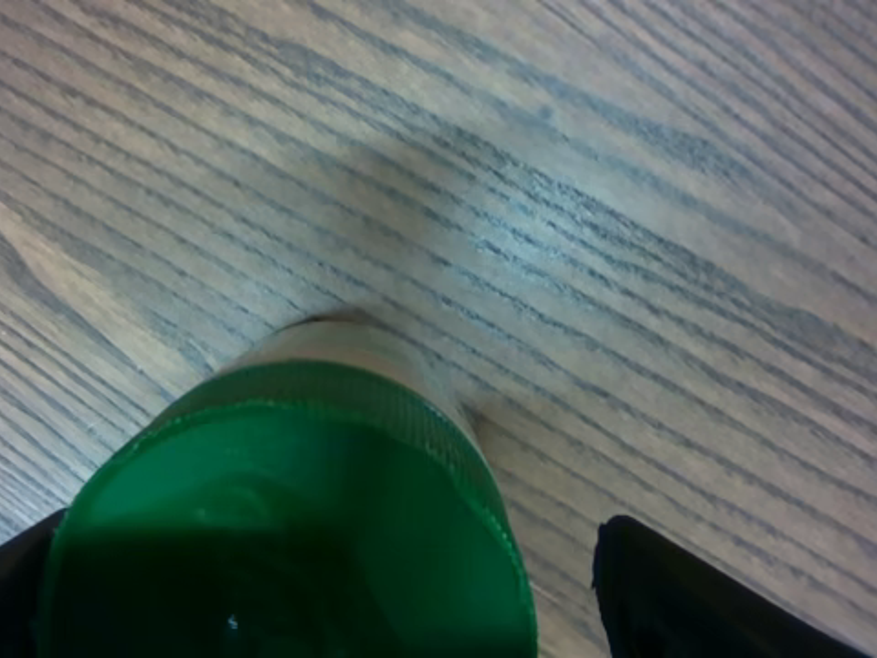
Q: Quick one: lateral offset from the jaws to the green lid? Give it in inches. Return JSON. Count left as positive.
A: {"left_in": 0.3}
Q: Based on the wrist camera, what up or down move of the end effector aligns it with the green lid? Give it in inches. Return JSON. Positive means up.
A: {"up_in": 0.8}
